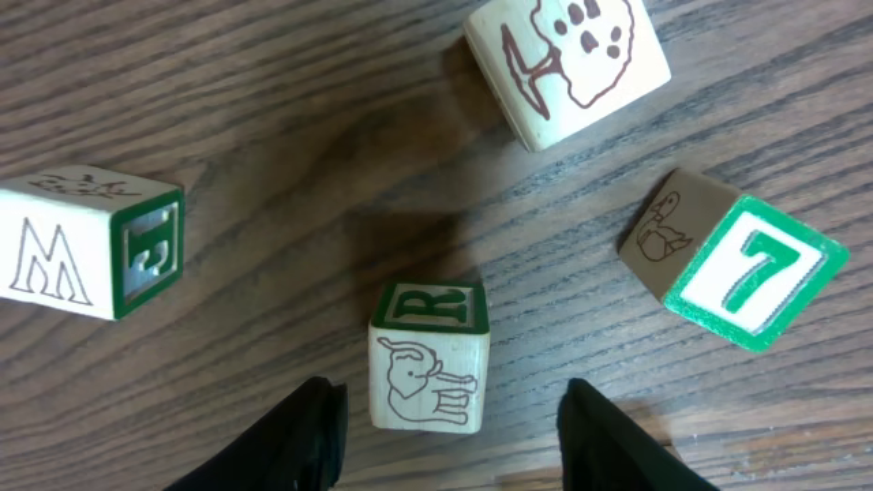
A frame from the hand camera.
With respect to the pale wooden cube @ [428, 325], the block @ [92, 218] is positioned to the left in the frame.
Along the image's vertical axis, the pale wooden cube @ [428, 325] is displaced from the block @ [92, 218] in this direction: down.
